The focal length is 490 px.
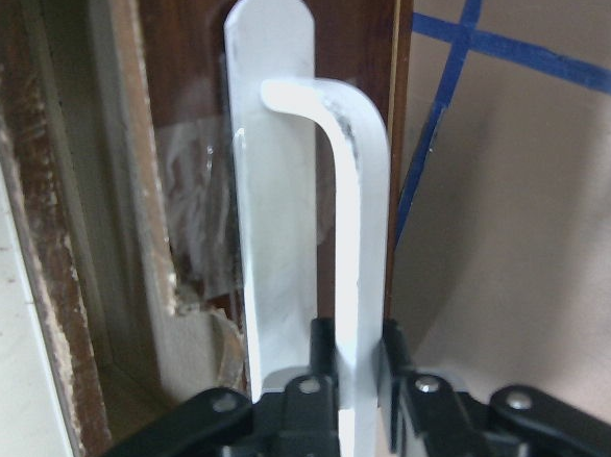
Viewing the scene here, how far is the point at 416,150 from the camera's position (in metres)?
0.284

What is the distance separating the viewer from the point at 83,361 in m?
0.174

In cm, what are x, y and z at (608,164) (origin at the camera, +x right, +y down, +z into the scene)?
(13.7, -2.9, 21.6)

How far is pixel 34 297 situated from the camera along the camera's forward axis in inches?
6.32

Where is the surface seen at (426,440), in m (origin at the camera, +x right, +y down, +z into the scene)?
(0.022, 0.038, 0.086)

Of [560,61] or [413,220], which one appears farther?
[413,220]

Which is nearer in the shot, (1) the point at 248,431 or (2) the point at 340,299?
(1) the point at 248,431

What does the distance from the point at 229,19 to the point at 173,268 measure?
0.066 meters

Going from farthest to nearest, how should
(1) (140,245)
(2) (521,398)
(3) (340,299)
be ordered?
(1) (140,245), (3) (340,299), (2) (521,398)

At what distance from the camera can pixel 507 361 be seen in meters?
0.283

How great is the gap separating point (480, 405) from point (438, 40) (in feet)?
0.670

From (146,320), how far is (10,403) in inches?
5.91

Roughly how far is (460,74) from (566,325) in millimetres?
143

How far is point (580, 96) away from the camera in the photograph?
0.216m

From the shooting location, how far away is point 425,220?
29.4 cm

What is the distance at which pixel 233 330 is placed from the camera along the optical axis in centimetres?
15.4

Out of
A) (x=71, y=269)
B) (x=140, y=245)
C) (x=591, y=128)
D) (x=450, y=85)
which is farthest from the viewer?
(x=140, y=245)

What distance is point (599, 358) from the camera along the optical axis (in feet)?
0.805

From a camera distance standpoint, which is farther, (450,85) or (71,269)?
(450,85)

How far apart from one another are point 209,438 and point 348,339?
4.8 cm

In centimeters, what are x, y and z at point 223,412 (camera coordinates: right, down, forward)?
(-1.7, 3.9, 10.4)

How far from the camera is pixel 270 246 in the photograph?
14.6cm

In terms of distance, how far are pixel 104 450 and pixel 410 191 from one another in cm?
20.7
